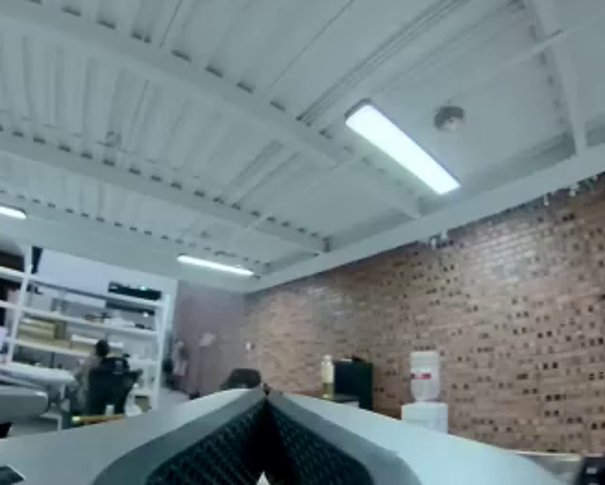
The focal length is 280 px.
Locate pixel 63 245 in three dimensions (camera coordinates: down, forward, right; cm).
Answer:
(-0.9, 459.5, -494.2)

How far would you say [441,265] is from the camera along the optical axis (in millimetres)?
3380

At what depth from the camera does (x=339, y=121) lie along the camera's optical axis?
2.585 metres

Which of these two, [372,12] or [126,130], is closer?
[372,12]

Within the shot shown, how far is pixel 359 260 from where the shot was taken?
4.520m

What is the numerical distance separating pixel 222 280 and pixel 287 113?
5065 mm

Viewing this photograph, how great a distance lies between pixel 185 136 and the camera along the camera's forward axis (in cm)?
283.8

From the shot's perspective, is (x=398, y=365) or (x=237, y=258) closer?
(x=398, y=365)

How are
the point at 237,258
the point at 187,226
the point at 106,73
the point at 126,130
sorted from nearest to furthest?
1. the point at 106,73
2. the point at 126,130
3. the point at 187,226
4. the point at 237,258

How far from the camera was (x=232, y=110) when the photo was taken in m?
2.166

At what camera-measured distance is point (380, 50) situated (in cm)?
190.0

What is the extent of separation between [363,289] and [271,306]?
8.849 ft

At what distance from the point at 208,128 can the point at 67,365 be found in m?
4.771

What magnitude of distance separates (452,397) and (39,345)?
602.5cm

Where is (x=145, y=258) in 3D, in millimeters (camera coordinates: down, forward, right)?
(328, 5646, -3510)

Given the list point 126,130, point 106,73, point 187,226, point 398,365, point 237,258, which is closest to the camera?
point 106,73

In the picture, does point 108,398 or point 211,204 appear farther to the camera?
point 211,204

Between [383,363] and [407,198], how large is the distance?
2.210 m

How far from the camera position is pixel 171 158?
3.175m

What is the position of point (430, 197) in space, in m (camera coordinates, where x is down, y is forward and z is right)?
(-0.615, 3.690, 1.727)

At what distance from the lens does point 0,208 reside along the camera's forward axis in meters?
2.916

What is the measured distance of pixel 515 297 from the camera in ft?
8.478

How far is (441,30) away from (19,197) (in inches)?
263.73
